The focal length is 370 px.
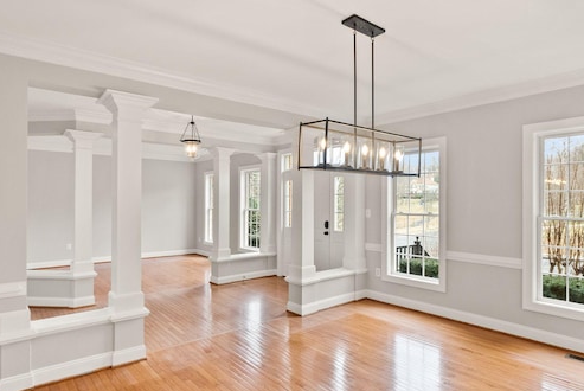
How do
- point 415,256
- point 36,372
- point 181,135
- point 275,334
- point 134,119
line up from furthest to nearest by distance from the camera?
point 181,135 > point 415,256 > point 275,334 > point 134,119 > point 36,372

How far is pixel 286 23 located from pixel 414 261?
380cm

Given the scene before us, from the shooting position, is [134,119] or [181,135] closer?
[134,119]

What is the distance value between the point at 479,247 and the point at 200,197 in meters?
7.70

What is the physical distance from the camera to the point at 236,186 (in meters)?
8.84

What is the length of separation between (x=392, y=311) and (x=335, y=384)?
2.26 m

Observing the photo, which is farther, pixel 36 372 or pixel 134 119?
pixel 134 119

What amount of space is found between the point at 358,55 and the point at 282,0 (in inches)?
43.2

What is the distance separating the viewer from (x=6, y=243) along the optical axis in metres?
2.89

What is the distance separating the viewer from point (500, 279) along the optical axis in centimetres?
427

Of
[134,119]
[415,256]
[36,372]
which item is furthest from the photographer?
[415,256]

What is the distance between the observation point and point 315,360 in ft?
11.5

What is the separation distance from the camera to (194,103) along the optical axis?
3.93 metres

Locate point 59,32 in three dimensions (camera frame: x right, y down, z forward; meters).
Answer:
(-1.76, -1.23, 2.82)

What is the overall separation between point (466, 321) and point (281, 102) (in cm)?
352

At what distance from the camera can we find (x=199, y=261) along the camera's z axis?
364 inches

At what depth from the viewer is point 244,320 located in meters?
4.72

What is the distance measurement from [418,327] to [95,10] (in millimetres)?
4416

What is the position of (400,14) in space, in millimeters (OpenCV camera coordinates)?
(752, -1246, 2576)

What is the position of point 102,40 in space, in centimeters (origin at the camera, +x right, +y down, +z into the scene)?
(-151, -123, 296)

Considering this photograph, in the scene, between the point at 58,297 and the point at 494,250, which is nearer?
the point at 494,250

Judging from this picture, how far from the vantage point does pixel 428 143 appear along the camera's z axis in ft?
16.3

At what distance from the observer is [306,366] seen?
11.1ft
